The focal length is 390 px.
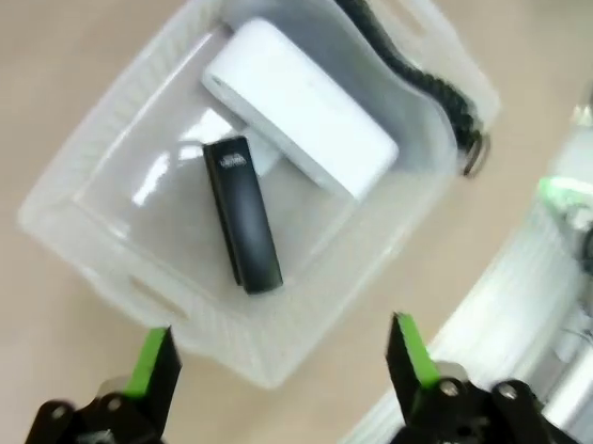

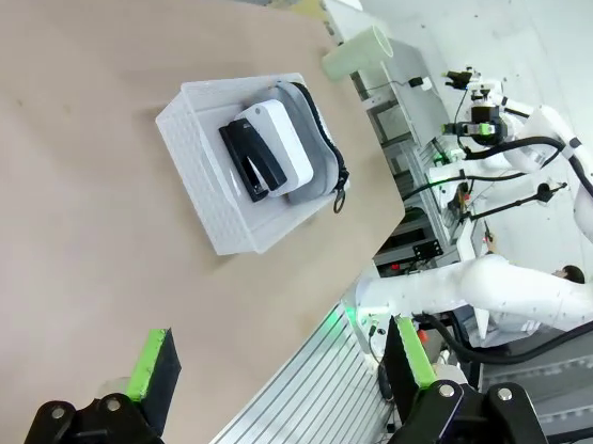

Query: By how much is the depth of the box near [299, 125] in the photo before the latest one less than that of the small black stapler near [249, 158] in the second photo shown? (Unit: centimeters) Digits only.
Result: 30.5
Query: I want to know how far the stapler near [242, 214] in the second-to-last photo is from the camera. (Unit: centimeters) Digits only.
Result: 26.4
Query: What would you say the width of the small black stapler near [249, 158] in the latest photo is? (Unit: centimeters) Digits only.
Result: 5.3
